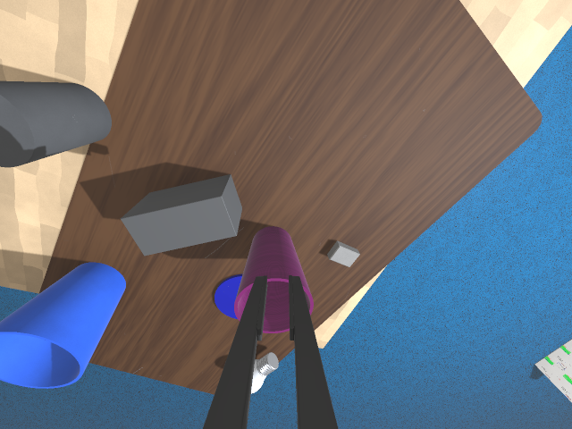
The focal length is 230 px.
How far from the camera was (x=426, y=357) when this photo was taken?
180.8 centimetres

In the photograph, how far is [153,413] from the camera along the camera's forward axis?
75.62 inches

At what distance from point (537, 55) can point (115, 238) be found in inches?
18.55

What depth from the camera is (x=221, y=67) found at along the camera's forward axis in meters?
0.20

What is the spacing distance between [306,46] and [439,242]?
138.2cm

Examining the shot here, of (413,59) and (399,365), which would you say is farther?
(399,365)

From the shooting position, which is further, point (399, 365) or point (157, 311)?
point (399, 365)

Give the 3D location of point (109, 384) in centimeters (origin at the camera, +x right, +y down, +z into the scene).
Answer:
(-127.2, 122.7, 168.7)

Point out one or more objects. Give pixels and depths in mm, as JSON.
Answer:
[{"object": "cup", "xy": [277, 265], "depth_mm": 207}, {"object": "cylinder", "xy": [48, 120], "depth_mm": 154}, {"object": "block", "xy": [185, 215], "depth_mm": 204}, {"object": "bulb", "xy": [263, 370], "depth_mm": 368}]

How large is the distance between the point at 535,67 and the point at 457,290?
64.07 inches

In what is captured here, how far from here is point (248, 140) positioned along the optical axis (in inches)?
9.20

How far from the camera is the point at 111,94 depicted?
20.7cm

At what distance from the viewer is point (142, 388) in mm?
1738

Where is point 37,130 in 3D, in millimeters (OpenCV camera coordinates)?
(-155, -53, 146)

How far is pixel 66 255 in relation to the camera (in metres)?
0.28

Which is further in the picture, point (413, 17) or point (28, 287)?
point (28, 287)

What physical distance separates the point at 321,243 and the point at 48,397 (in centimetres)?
261.2

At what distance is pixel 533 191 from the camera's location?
1.16 m
